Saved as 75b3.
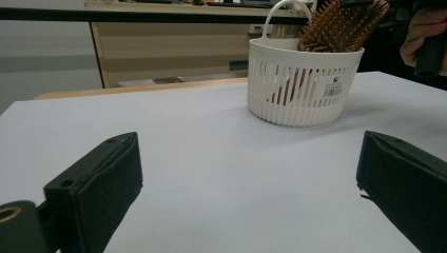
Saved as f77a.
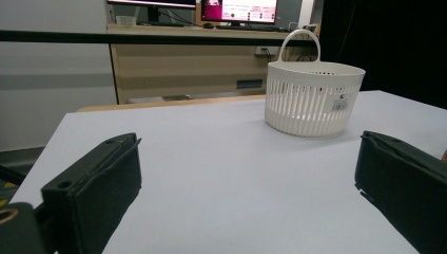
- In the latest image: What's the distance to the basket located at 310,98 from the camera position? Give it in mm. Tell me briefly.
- Looks like 334 mm.
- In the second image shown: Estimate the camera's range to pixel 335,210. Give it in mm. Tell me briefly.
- 221 mm.
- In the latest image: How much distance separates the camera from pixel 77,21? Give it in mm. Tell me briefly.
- I'd estimate 1139 mm.
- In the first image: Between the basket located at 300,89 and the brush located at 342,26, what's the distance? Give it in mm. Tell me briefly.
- Around 120 mm, point to point.
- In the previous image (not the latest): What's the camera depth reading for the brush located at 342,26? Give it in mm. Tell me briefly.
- Roughly 317 mm.
